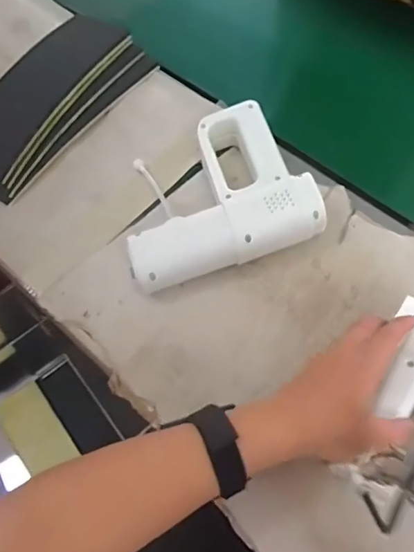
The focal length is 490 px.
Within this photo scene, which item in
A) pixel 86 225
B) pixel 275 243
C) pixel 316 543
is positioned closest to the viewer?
pixel 316 543

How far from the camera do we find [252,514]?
1.433 feet

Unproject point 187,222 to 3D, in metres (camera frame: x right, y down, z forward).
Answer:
(-0.020, -0.056, 0.510)

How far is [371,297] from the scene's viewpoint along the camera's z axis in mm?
533

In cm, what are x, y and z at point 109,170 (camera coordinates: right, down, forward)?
(-12.1, -13.2, 60.9)

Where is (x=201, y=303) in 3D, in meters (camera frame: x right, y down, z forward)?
(-0.006, 0.029, 0.530)

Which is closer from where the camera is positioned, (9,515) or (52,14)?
(9,515)

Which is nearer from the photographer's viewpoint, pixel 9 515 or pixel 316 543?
pixel 9 515

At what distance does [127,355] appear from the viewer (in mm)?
507

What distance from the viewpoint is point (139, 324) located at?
518 millimetres

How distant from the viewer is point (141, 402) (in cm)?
49.2

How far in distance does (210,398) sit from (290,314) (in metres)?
0.12

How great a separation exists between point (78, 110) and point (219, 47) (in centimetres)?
24.4

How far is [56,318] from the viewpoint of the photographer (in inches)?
20.96

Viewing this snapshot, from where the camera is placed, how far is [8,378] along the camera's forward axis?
1.23 meters

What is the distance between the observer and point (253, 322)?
1.726 feet

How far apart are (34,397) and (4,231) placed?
2.116 ft

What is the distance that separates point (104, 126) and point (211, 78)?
7.66 inches

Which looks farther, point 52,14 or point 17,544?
point 52,14

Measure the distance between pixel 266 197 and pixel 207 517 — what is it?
387 millimetres

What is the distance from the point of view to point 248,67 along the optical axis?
74.1 centimetres

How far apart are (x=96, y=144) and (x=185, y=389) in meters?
0.33

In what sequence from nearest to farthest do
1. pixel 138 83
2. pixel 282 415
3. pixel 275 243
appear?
pixel 282 415 → pixel 275 243 → pixel 138 83
